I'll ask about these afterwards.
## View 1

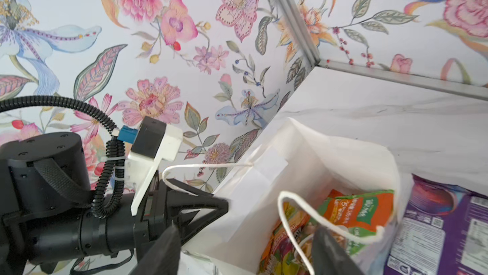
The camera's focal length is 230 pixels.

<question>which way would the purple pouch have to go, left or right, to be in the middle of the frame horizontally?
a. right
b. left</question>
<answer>b</answer>
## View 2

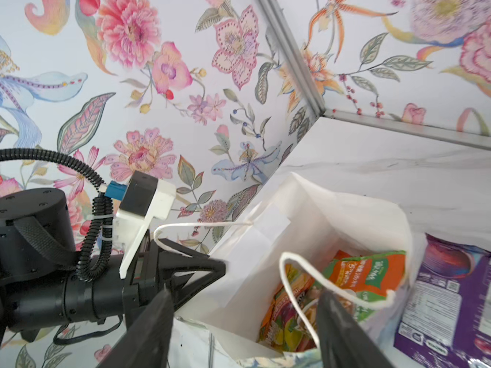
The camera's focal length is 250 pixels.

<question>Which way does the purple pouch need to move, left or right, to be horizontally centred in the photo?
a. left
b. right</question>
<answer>a</answer>
